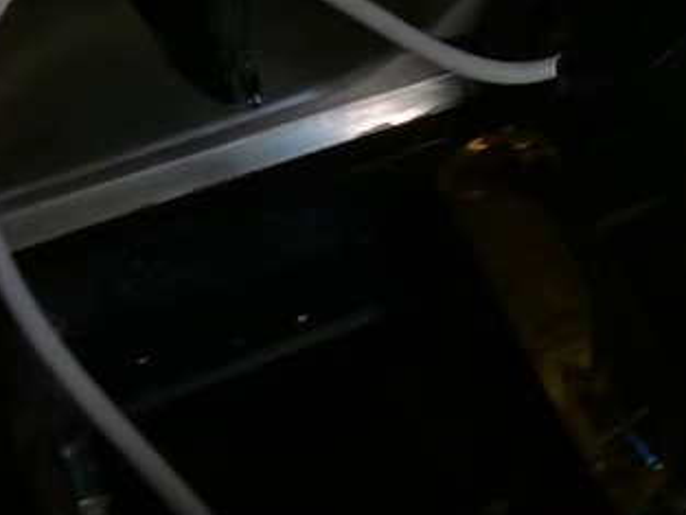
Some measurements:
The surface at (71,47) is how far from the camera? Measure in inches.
16.4 in
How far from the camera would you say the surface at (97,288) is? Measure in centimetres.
44.4 cm
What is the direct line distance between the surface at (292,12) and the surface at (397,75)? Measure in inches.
2.4 in
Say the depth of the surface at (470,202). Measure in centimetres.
48.1 cm
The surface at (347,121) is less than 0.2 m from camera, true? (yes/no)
no
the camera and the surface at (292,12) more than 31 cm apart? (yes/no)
yes
